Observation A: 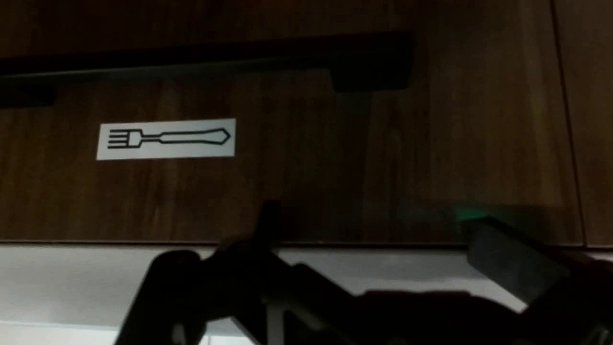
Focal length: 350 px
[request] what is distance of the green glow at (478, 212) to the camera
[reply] ~15 centimeters
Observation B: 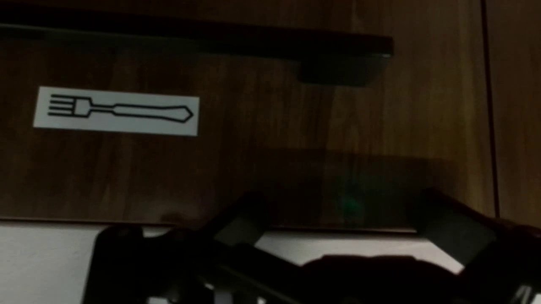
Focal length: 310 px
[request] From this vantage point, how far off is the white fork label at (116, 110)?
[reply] ~14 centimeters
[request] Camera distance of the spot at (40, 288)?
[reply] ~14 centimeters
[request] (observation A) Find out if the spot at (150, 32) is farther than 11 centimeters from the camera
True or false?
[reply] true
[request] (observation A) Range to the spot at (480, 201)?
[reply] ~15 centimeters
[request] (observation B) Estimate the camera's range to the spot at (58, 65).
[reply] ~14 centimeters
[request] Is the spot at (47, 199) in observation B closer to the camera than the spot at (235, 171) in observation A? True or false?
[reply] true
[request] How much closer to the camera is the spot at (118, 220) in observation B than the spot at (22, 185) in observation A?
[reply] 4 centimeters
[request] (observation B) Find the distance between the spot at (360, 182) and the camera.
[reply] ~15 centimeters
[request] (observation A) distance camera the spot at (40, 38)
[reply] ~19 centimeters
